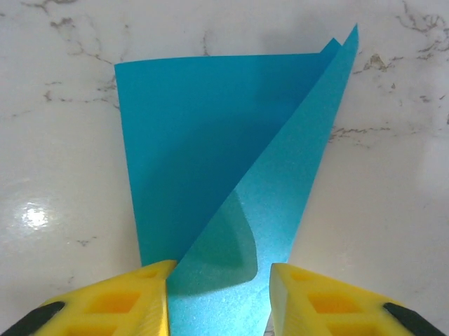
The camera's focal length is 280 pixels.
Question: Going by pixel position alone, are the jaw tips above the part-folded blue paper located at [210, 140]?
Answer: no

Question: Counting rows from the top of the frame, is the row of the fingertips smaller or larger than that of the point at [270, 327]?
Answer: smaller

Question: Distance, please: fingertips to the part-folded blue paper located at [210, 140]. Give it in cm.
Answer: 4.7

